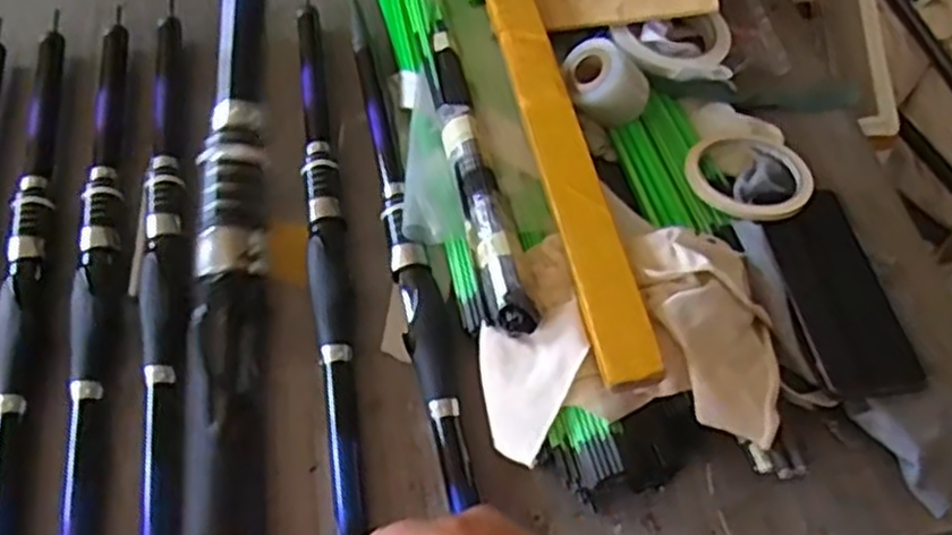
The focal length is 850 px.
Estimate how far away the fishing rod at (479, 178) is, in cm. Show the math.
Edges: (434, 25), (521, 335)
True size ≈ 23.1 cm
Apparent size = √((521 − 434)² + (335 − 25)²) = 322 px
Distance = focal length × true size ÷ apparent size = 850 × 23.1 ÷ 322 = 61.0 cm
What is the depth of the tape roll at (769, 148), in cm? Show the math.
Edges: (686, 157), (811, 198)
True size ≈ 9.9 cm
Apparent size = √((811 − 686)² + (198 − 157)²) = 132 px
Distance = focal length × true size ÷ apparent size = 850 × 9.9 ÷ 132 = 63.8 cm
